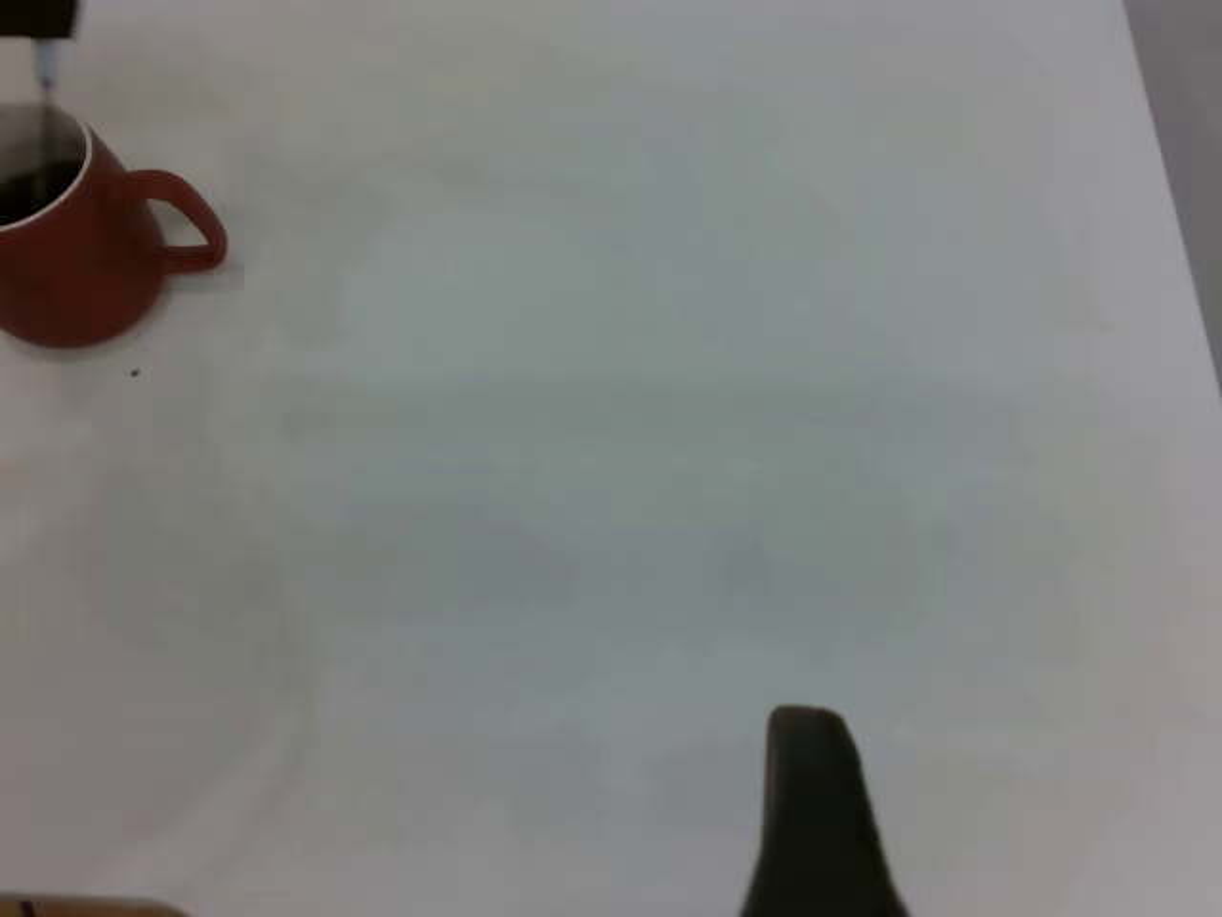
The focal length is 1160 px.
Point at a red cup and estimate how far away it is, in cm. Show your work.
Pixel: (86, 262)
Edges: (48, 346), (146, 171)
Apparent size = √((146 − 48)² + (346 − 171)²) = 201 px
Actual size ≈ 9.9 cm
Distance = focal length × actual size / apparent size = 1160 × 9.9 / 201 = 57.1 cm
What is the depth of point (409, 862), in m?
0.453
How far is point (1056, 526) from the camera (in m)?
0.525
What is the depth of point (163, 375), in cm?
56.8
